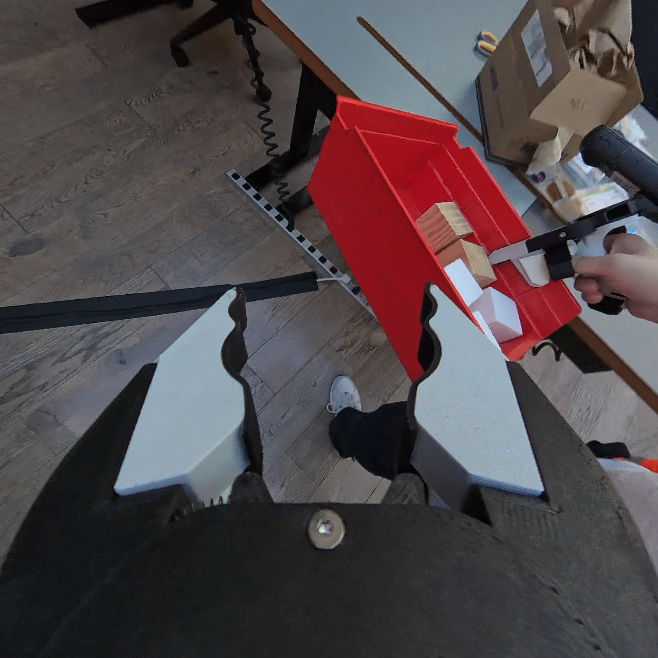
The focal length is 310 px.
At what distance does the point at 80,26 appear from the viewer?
1.300 metres

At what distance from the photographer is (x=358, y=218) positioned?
306mm

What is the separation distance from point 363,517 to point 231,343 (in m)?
0.065

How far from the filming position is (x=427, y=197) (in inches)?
17.26

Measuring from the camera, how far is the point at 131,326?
1.081m

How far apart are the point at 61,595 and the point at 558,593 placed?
73 millimetres

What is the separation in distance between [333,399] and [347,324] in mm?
314

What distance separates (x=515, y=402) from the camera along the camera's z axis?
3.00 inches

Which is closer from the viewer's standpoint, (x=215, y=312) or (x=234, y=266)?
(x=215, y=312)

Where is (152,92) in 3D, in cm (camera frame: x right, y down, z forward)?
(-76.8, -103.6, 131.2)

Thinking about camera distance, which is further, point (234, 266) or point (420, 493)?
point (234, 266)

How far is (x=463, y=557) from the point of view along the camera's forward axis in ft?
0.158

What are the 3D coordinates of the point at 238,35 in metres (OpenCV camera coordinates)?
(-0.455, -1.487, 1.498)

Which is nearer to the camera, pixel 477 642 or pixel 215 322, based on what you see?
pixel 477 642

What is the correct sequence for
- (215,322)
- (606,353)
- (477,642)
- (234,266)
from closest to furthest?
1. (477,642)
2. (215,322)
3. (606,353)
4. (234,266)

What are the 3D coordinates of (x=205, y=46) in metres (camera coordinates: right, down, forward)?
(-0.596, -1.367, 1.433)

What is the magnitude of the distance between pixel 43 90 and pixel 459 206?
1.709m

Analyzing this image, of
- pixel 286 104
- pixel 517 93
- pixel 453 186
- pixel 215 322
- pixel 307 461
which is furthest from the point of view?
pixel 286 104

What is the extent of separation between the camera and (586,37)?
0.474 meters

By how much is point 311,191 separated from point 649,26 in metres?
1.205

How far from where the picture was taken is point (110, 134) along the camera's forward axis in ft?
4.012

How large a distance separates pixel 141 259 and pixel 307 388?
0.778 m

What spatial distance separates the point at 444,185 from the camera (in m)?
0.420
